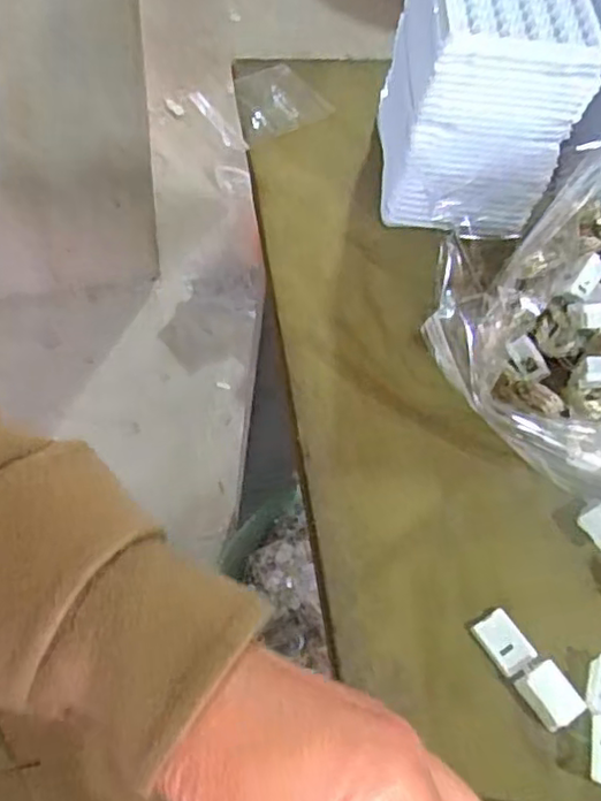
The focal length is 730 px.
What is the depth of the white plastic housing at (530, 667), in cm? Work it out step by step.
Endpoints: (484, 615), (573, 724)
True size ≈ 6.4 cm
Size in pixels = √((573 − 484)² + (724 − 615)²) = 141 px
Distance from the camera = focal length × true size / size in pixels = 730 × 6.4 / 141 = 33.1 cm
